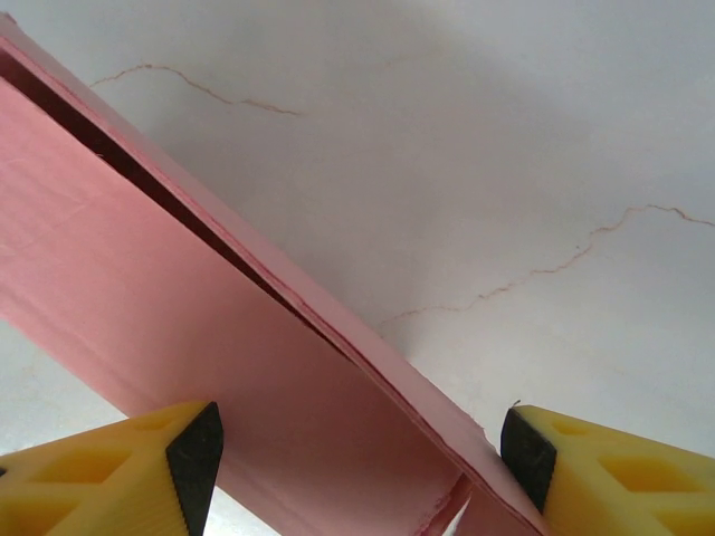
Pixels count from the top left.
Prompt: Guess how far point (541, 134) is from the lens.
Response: 20.7 centimeters

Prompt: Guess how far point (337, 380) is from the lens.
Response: 9.3 centimeters

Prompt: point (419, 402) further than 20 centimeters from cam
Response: no

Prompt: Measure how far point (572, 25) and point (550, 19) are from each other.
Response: 1.1 centimeters

